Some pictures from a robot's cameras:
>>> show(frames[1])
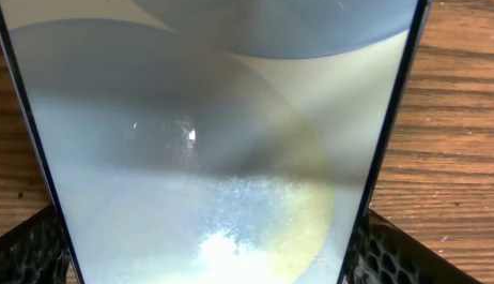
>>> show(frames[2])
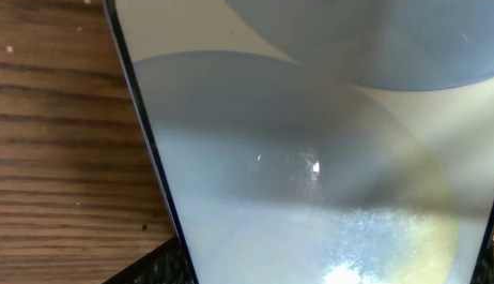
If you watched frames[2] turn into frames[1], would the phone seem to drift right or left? Left
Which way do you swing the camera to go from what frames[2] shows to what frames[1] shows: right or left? Right
